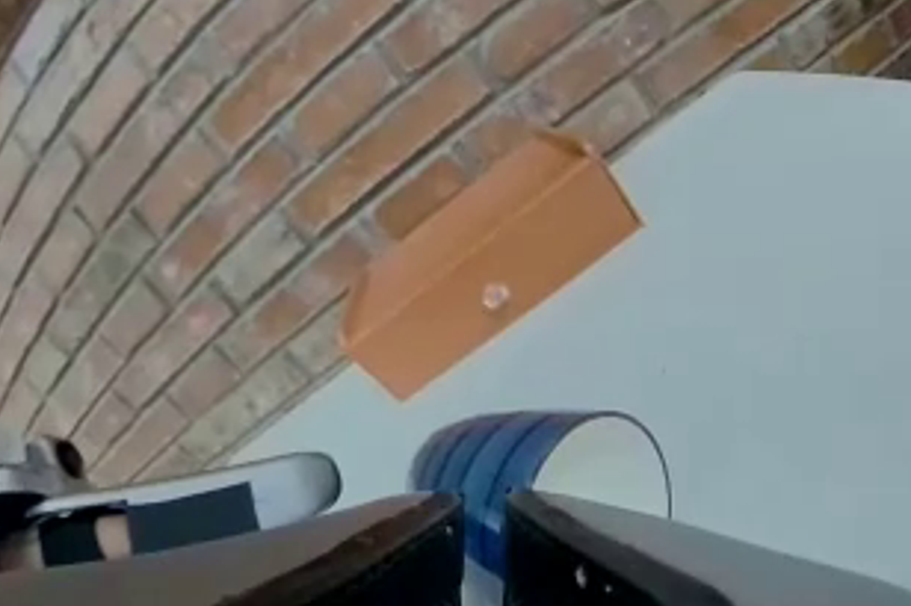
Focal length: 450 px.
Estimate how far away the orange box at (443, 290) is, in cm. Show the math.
Actual size ≈ 23.8 cm
Edges: (353, 360), (606, 165)
Size in pixels = √((606 − 353)² + (360 − 165)²) = 319 px
Depth = focal length × actual size ÷ size in pixels = 450 × 23.8 ÷ 319 = 33.6 cm
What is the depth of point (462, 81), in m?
0.399
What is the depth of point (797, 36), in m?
0.398
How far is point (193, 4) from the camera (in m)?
0.344
